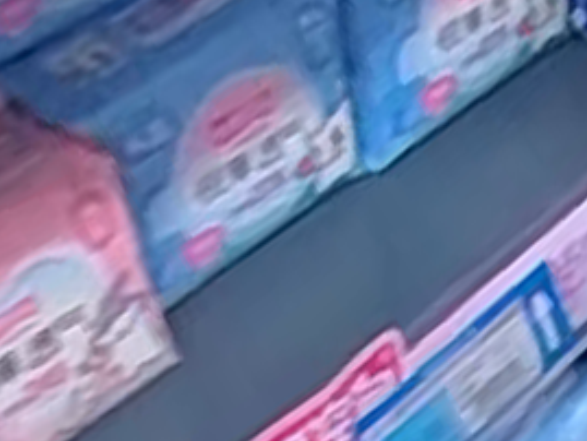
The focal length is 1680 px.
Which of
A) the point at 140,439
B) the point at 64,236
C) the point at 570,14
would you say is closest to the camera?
the point at 64,236

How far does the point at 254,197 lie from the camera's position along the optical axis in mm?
588

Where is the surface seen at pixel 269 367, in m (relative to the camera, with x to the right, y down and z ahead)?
(-0.008, 0.053, 0.610)

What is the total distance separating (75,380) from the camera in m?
0.54

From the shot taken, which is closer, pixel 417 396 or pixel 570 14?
pixel 417 396

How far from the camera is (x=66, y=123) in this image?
534mm

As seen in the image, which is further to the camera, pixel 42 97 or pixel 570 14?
pixel 570 14

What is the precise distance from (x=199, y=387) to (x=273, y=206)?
0.07 meters

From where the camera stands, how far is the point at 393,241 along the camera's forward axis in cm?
63.1

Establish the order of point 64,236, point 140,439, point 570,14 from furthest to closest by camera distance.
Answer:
point 570,14, point 140,439, point 64,236

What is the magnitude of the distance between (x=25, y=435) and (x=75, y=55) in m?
0.12

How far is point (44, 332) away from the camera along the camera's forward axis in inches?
20.58

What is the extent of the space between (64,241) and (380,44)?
146 millimetres

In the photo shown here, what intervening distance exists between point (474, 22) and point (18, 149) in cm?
18.3

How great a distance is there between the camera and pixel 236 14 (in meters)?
0.57

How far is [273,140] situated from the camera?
58.1 centimetres

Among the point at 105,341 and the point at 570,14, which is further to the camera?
the point at 570,14

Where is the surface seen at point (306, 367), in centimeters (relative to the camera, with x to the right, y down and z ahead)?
(0.5, 5.3, 61.2)

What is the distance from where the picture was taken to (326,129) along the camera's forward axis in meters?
0.60

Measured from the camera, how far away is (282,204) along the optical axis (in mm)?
602

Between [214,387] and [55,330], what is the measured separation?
9.3 cm

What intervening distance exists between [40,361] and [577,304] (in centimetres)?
19.2

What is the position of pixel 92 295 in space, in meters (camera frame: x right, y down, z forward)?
(-0.061, 0.023, 0.530)
